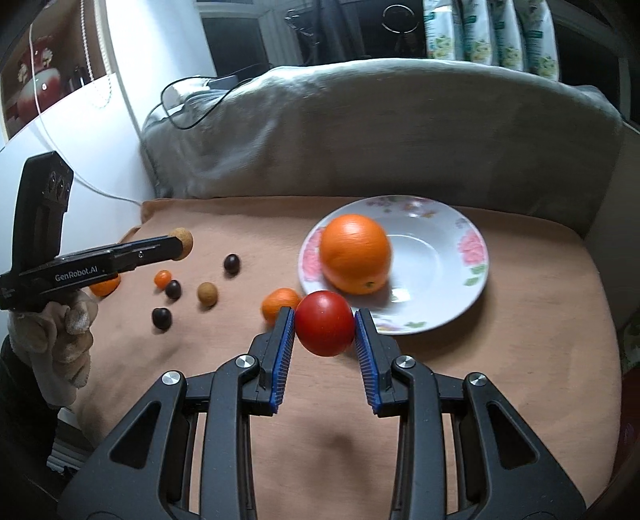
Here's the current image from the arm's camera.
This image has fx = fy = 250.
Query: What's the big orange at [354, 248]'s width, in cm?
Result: 6.0 centimeters
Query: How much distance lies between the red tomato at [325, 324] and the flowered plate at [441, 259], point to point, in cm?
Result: My estimate is 16.6 centimeters.
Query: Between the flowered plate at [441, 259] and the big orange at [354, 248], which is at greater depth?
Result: The flowered plate is further away.
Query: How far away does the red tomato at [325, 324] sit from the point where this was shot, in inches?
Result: The camera is 4.2 inches from the red tomato at [325, 324].
